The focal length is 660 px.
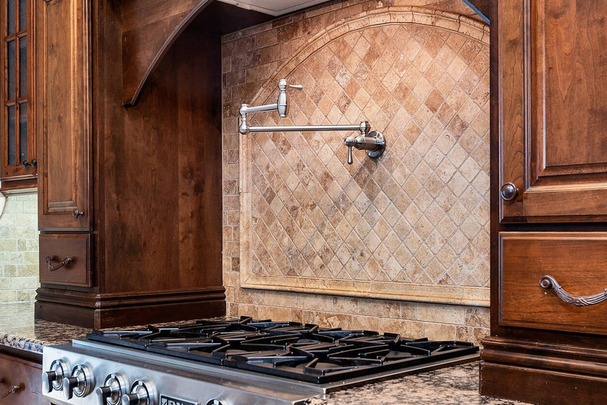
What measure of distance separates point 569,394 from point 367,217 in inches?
43.2

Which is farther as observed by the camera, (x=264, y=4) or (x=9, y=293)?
(x=9, y=293)

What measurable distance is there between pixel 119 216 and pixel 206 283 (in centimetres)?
43

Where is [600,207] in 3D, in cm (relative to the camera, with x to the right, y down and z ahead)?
(50, 1, 107)

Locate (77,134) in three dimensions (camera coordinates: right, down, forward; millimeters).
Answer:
(-793, -236, 2461)

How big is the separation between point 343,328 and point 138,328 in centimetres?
72

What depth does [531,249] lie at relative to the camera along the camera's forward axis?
1164 millimetres

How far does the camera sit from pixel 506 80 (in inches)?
48.0

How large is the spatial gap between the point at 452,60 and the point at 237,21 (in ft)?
3.27

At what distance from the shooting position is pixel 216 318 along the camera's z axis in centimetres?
257

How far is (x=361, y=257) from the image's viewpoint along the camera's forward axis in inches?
83.9

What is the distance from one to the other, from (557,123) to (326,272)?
1.23 m

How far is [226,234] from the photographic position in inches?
106

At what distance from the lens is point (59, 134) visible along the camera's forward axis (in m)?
2.57

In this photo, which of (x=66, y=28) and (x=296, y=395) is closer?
(x=296, y=395)

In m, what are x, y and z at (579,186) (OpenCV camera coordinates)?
(0.47, -0.03, 1.10)

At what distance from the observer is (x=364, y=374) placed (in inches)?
55.0

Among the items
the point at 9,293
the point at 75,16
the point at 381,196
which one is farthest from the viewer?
the point at 9,293

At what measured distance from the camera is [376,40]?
211cm

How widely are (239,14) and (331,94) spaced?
0.52 metres

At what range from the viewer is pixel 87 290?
7.97 feet

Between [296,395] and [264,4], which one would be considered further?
[264,4]

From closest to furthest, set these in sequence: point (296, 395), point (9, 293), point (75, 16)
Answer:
point (296, 395), point (75, 16), point (9, 293)
